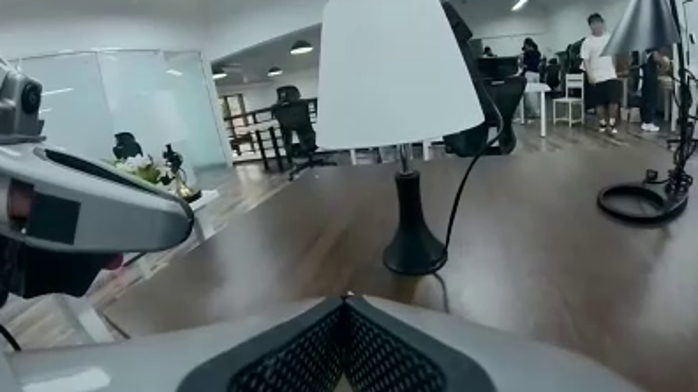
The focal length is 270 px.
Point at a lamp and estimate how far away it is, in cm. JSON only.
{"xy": [395, 82], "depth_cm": 24.7}
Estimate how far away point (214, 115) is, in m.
4.571
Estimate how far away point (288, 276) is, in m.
0.389
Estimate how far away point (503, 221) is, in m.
0.422
